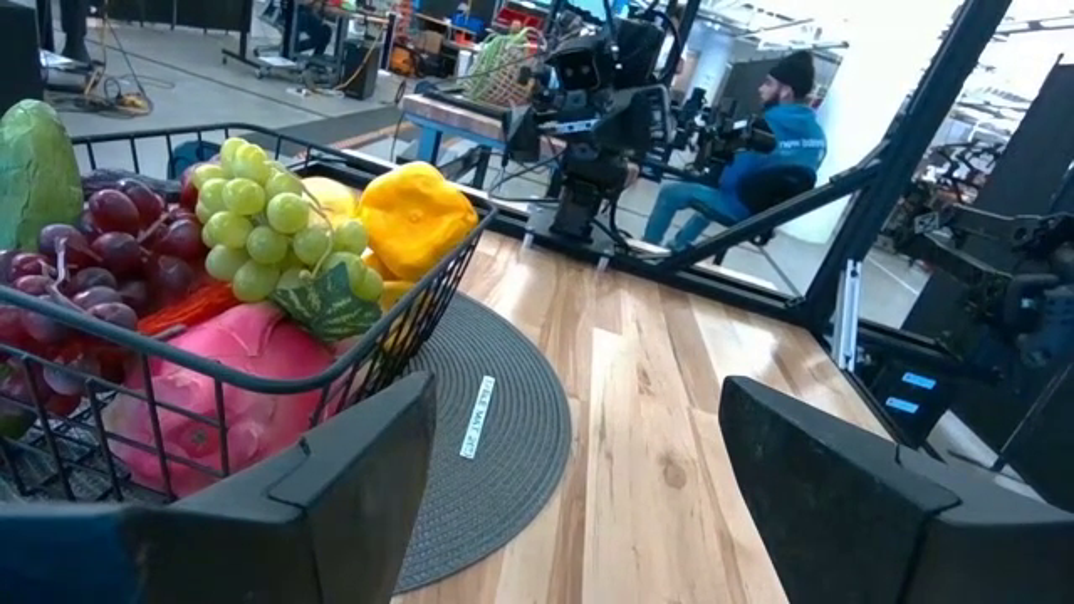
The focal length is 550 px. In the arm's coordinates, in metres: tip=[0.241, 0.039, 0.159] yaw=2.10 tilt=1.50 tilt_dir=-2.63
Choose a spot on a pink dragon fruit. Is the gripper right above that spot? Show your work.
Pink dragon fruit: at (265, 344)
Spot straight below the gripper: below the picture
Gap right in the picture ≈ -0.117 m
Gap up in the picture ≈ 0.127 m
Picture right, in the arm's axes = (cos(yaw), sin(yaw)) = (cos(2.10), sin(2.10)) = (-0.505, 0.863)
Picture up, in the arm's axes = (-sin(yaw), cos(yaw)) = (-0.863, -0.505)
Move = gap right × picture right + gap up × picture up = -0.117 × (-0.505, 0.863) + 0.127 × (-0.863, -0.505) = (-0.051, -0.165) m
Goal = tip + move = (0.241, 0.039) + (-0.051, -0.165) = (0.190, -0.126) m
Distance to move = √((-0.051)² + (-0.165)²) = 0.173 m
Lined up (within 0.02 m)? 0.173 ≥ 0.02, so no
